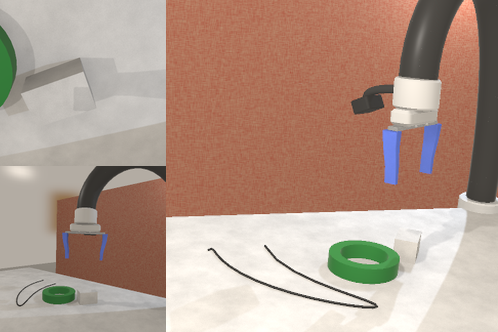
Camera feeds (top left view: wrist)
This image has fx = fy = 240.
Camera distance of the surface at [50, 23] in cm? 21.9 cm.
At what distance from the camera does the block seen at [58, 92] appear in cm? 20.7 cm.
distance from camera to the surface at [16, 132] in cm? 26.4 cm.
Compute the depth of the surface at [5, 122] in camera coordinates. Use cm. 25.8 cm.
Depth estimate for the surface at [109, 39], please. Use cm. 23.1 cm.
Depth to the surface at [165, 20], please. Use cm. 22.9 cm.
